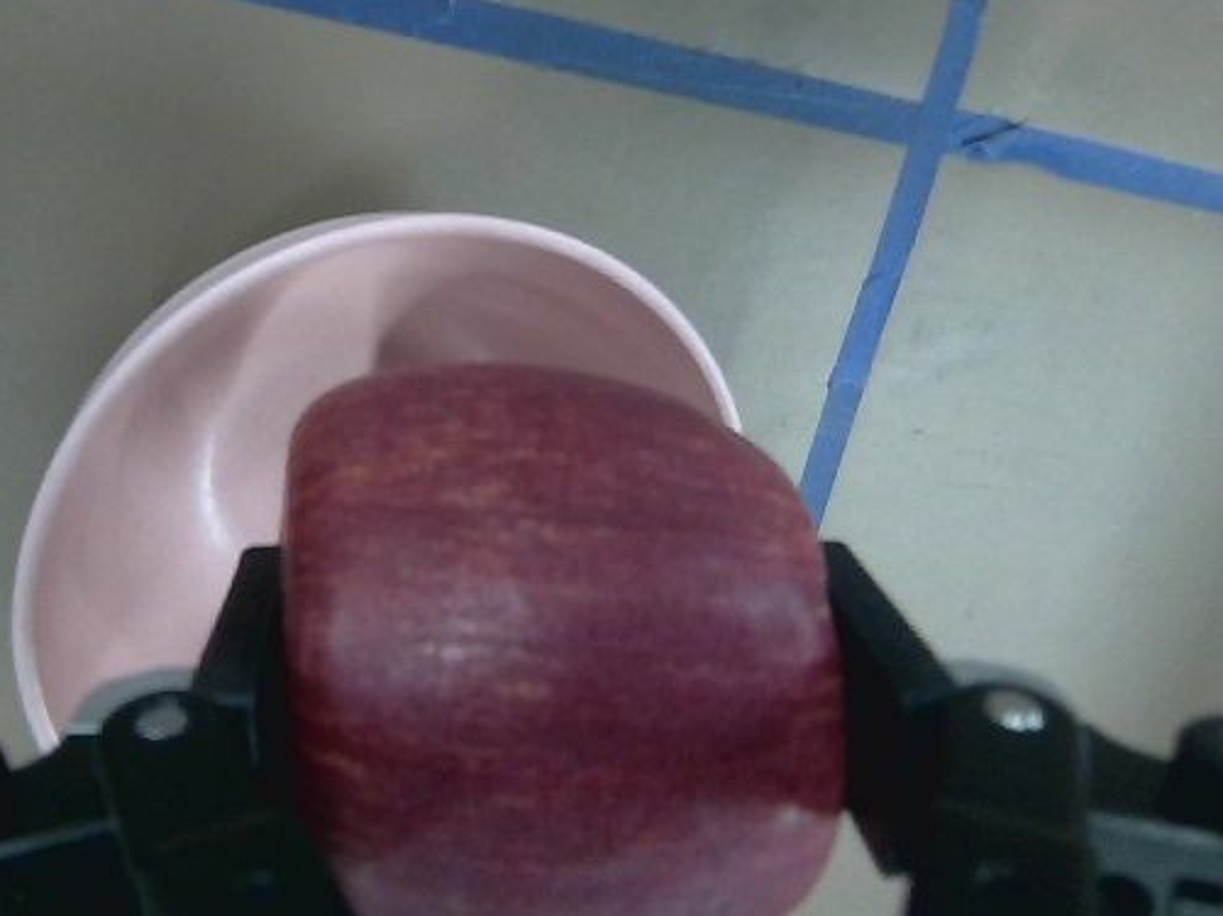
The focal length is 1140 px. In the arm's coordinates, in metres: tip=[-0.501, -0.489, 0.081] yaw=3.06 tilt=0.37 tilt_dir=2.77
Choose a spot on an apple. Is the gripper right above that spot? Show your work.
Apple: pixel (565, 648)
Where the gripper would land: (544, 603)
Error right in the image: about -0.013 m
Error up in the image: about 0.018 m (measured parallel to the ground, though from here the point appears below the landing spot)
Image right, in the arm's axes = (cos(yaw), sin(yaw)) = (cos(3.06), sin(3.06)) = (-0.997, 0.082)
Image up, in the arm's axes = (-sin(yaw), cos(yaw)) = (-0.082, -0.997)
Move = error right * image right + error up * image up = -0.013 * (-0.997, 0.082) + 0.018 * (-0.082, -0.997) = (0.011, -0.019) m
Target = tip + move = (-0.501, -0.489) + (0.011, -0.019) = (-0.490, -0.508) m
Length of the move = sqrt(0.011^2 + (-0.019)^2) = 0.022 m
Lined up (within 0.02 m)? 0.022 >= 0.02, so no
